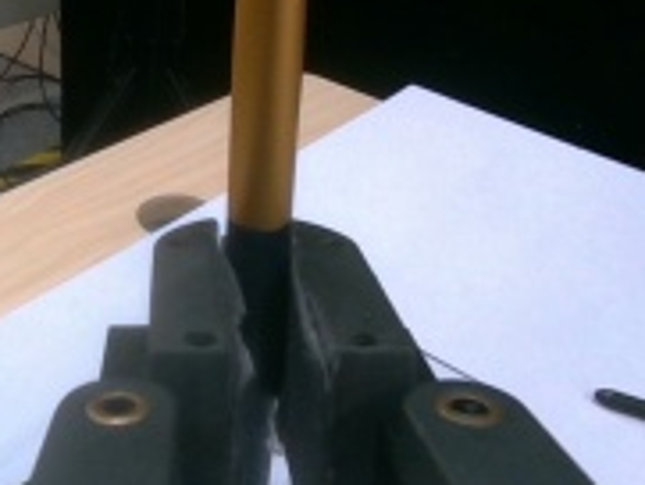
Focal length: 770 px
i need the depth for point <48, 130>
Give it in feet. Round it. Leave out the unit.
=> 6
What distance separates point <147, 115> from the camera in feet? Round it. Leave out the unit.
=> 5
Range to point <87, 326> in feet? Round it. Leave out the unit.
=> 1
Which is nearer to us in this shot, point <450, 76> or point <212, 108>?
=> point <212, 108>
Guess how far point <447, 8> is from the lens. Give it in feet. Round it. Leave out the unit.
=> 4
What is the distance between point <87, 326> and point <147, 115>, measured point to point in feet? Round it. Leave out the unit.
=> 4
